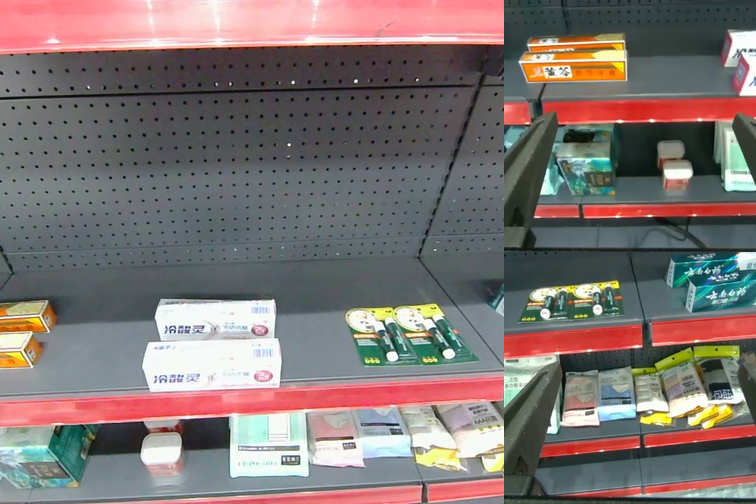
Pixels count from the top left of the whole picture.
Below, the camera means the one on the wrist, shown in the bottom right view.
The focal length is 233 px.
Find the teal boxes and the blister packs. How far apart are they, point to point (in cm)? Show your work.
Teal boxes: pixel (729, 280), depth: about 37.6 cm
Blister packs: pixel (572, 300), depth: about 43.5 cm
Offset across the image: about 27.0 cm
Depth offset = 43.5 - 37.6 = 5.9 cm
Straight-line distance = sqrt(offset across the image^2 + depth offset^2) = sqrt(27.0^2 + 5.9^2) = 27.6 cm
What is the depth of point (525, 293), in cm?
46.5
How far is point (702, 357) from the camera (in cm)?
77.8
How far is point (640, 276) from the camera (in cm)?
50.1
